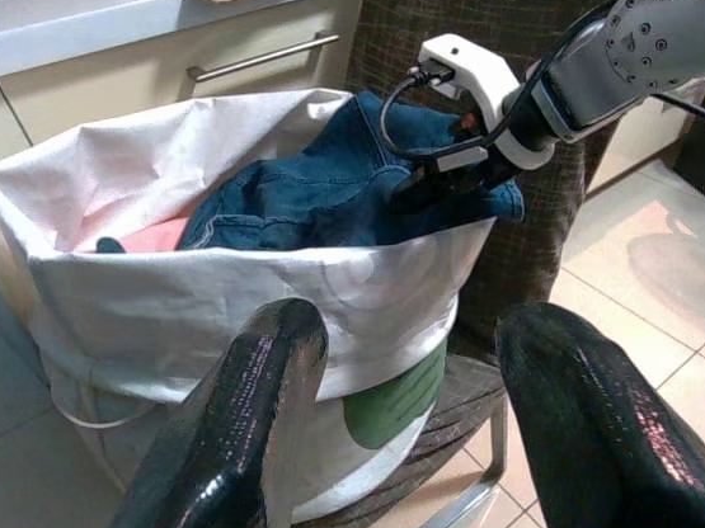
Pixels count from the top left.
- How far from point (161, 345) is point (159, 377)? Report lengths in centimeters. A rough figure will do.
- Just about 3 centimeters.
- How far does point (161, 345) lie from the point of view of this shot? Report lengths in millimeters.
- 319 millimeters, roughly.
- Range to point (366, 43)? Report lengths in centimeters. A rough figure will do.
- It's roughly 62 centimeters from the lens.
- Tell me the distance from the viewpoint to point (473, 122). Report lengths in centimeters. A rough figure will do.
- The depth is 36 centimeters.
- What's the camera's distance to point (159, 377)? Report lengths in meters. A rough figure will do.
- I'd estimate 0.33 meters.
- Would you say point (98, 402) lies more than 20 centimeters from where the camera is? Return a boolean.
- true
